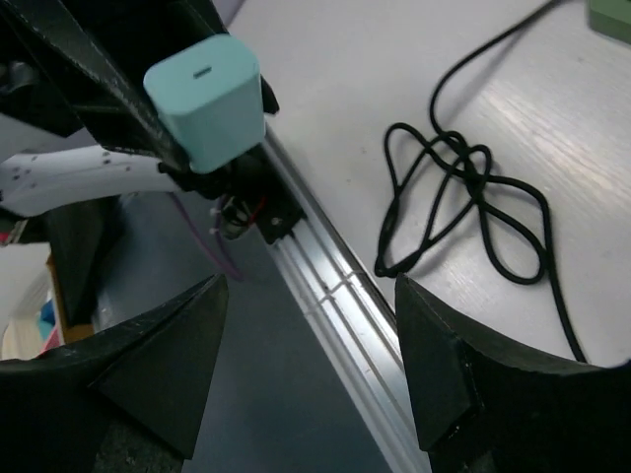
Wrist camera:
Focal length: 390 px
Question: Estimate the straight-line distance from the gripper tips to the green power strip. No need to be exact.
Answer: 34 centimeters

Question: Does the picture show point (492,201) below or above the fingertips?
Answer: Above

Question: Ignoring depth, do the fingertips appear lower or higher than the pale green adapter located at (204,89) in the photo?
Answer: Lower

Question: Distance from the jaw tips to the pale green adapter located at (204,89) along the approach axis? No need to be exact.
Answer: 5 centimeters

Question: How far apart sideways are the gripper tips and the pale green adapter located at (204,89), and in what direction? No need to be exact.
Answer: Left: 4 centimeters

